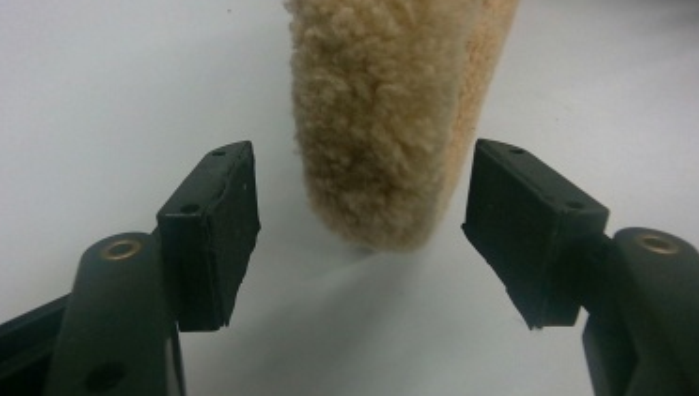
- So how far away from us is the spot at pixel (46, 91) in this picture (inches)? Reply in plain English.
- The spot at pixel (46, 91) lies at roughly 6.1in from the camera.
- Find the depth of the spot at pixel (2, 164). Use inches. Reply in plain English.
- Along the camera's viewing axis, the spot at pixel (2, 164) is 5.4in out.
- Would you say the spot at pixel (568, 254) sits under 2in away from the camera? (Y/N)
- N
- closest to cam between the spot at pixel (213, 299) and the spot at pixel (412, 357)? Reply in plain English.
- Of the spot at pixel (213, 299) and the spot at pixel (412, 357), the one in front from the camera's view is the spot at pixel (213, 299).
- How far from the spot at pixel (412, 357) is the spot at pixel (2, 164) (inches)? Reply in plain English.
- The spot at pixel (2, 164) and the spot at pixel (412, 357) sit about 6.2in from each other.
